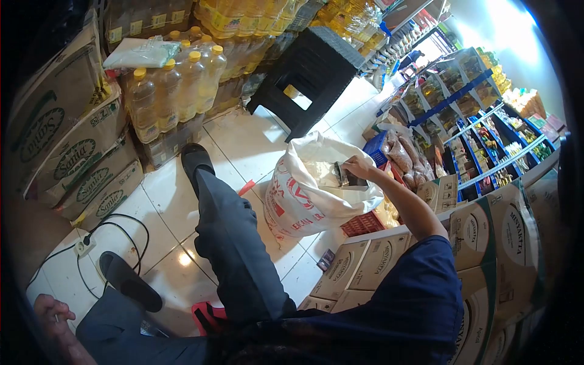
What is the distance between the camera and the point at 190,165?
693mm

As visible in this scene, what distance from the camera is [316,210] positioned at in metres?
0.493

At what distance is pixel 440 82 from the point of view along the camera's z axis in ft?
3.811

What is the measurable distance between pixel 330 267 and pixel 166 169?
882 mm

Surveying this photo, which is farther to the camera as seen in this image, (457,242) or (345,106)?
(345,106)

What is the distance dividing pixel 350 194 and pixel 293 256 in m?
0.378

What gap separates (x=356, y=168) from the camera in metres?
0.501

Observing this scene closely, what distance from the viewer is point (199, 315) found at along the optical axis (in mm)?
440

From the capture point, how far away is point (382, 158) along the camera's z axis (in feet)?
3.595

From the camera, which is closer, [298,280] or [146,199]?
[146,199]

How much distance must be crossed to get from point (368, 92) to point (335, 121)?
3.899 ft

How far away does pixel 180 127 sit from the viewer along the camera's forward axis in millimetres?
574

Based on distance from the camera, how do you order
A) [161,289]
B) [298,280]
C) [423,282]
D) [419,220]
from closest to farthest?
1. [423,282]
2. [419,220]
3. [161,289]
4. [298,280]

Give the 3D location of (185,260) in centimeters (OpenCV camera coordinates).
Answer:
(-38.3, 29.6, 57.3)

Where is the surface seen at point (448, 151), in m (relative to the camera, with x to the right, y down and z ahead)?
(2.666, -0.490, 2.235)

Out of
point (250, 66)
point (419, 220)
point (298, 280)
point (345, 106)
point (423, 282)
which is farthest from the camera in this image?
point (345, 106)

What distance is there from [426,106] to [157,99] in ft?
6.780

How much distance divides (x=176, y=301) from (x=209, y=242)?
51.3cm

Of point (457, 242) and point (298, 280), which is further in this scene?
point (298, 280)

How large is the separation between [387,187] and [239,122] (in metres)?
0.780

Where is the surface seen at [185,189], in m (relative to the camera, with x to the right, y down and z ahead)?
(-0.423, 0.037, 0.686)

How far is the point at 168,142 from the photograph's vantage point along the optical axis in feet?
1.919

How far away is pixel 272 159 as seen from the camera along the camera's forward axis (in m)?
0.946
